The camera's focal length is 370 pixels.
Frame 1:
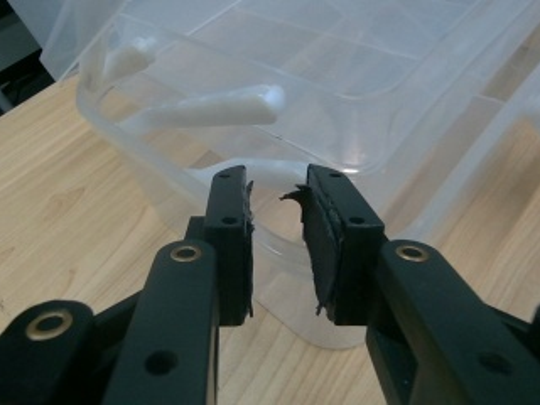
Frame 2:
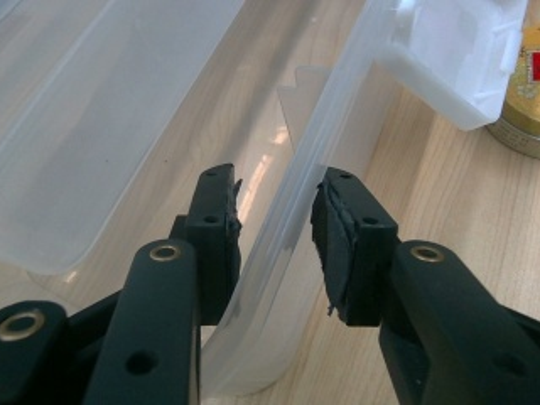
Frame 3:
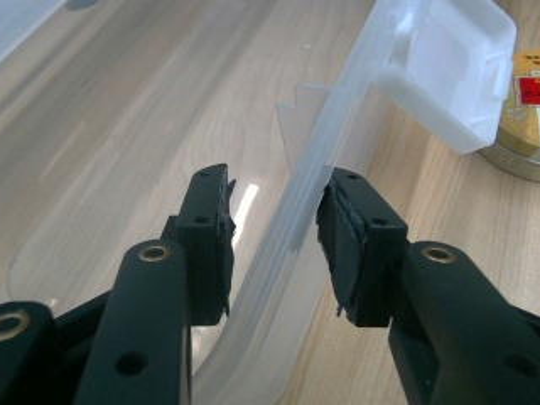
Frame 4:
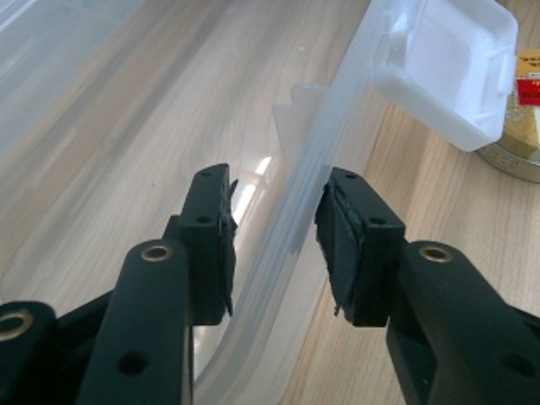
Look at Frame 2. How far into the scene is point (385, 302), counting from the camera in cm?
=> 8.1 centimeters
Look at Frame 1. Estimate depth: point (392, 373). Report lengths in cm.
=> 7.2 centimeters
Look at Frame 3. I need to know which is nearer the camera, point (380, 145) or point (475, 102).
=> point (475, 102)
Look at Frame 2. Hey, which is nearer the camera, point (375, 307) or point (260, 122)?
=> point (375, 307)
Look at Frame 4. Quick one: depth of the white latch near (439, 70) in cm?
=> 13.5 centimeters
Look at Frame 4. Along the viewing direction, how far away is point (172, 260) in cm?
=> 7.3 centimeters
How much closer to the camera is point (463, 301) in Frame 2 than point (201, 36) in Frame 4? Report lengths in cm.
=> 23.5 centimeters
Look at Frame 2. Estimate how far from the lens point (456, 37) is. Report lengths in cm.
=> 13.3 centimeters
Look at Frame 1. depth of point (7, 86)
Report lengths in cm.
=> 171.2 centimeters
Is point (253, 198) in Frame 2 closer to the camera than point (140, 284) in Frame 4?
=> no
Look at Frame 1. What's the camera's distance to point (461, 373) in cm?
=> 5.0 centimeters
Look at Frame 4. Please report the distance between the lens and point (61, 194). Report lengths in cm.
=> 23.1 centimeters
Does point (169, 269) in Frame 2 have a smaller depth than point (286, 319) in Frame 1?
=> yes
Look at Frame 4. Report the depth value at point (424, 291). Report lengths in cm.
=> 6.6 centimeters
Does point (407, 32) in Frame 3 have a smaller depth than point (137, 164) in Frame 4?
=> yes
